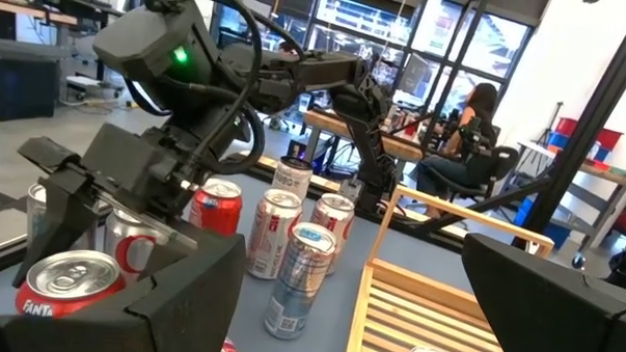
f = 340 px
**If a curtain were drawn across the photo starting from the left edge, would the red can near (74, 278) be hidden before the centre is?**
yes

**A curtain is lowered over the photo from its top edge. Which of the red can near (74, 278) or the silver cola can near (279, 207) gets covered first?**
the silver cola can

**In a depth map where nearer surfaces are rendered brighter, which of the red can near (74, 278) or the blue-topped can near (311, 244) would appear brighter?**
the red can

**To grab the red can near (74, 278) from the side while staying clear of the silver cola can near (279, 207), approach from its right or left side, camera's view?**
left

